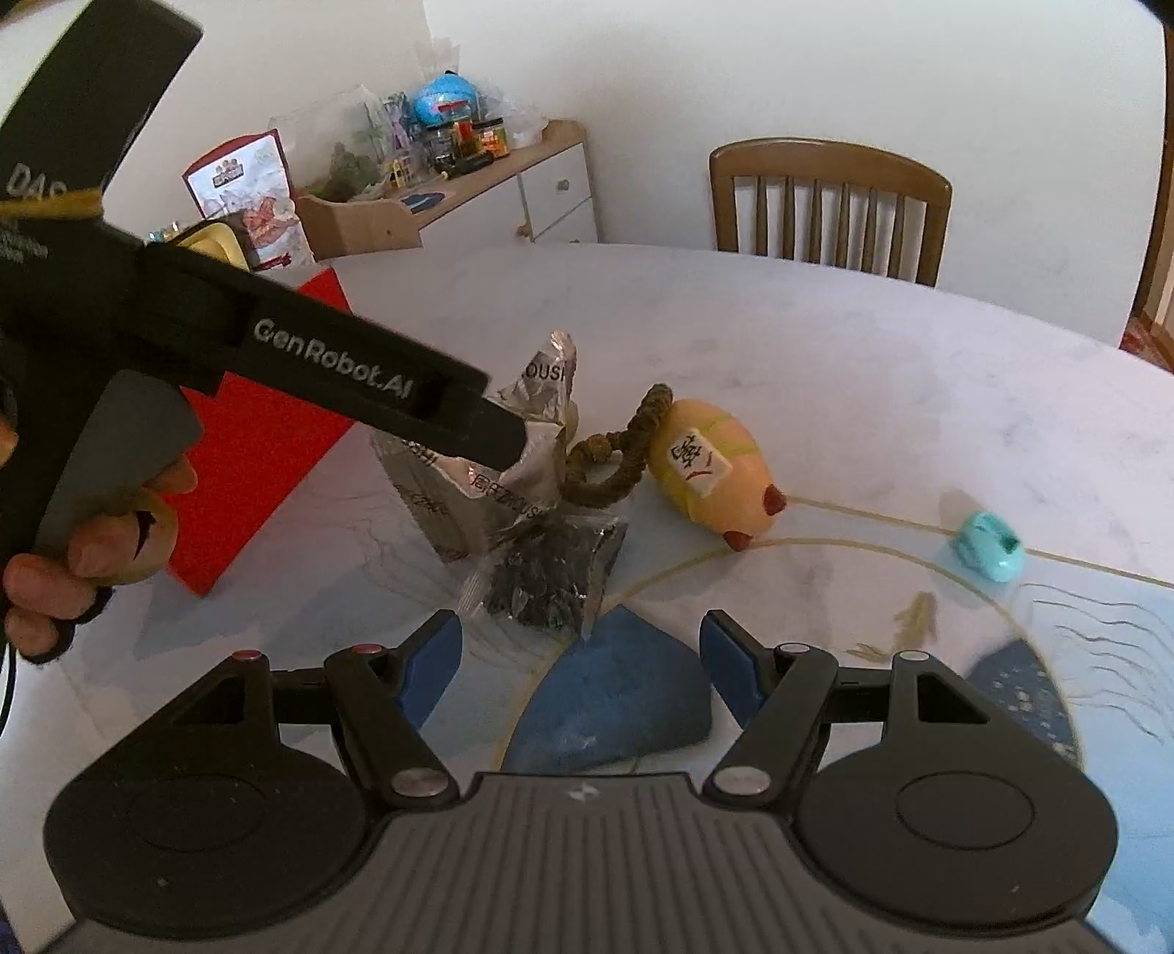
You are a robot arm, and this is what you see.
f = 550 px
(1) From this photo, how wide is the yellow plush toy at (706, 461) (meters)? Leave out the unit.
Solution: 0.045
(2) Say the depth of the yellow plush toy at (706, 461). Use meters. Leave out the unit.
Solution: 0.226
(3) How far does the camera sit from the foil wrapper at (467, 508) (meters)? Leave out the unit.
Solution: 0.220
